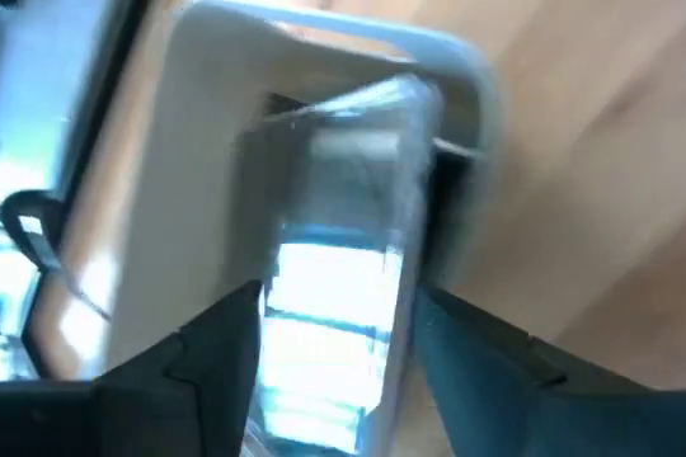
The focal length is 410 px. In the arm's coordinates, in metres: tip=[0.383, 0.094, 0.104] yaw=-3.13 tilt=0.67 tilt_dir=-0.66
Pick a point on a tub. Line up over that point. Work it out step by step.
Tub: pixel (153, 191)
Where the gripper would land: (440, 281)
Offset right in the image ≈ -0.118 m
Offset up in the image ≈ 0.043 m
Image right, in the arm's axes = (cos(yaw), sin(yaw)) = (cos(-3.13), sin(-3.13)) = (-1.000, -0.012)
Image up, in the arm's axes = (-sin(yaw), cos(yaw)) = (0.012, -1.000)
Move = offset right × image right + offset up × image up = -0.118 × (-1.000, -0.012) + 0.043 × (0.012, -1.000) = (0.119, -0.042) m
New position = tip + move = (0.383, 0.094) + (0.119, -0.042) = (0.502, 0.052) m
Length of the move = √(0.119² + (-0.042)²) = 0.126 m
Lined up before moving (within 0.02 m)? 0.126 ≥ 0.02, so no
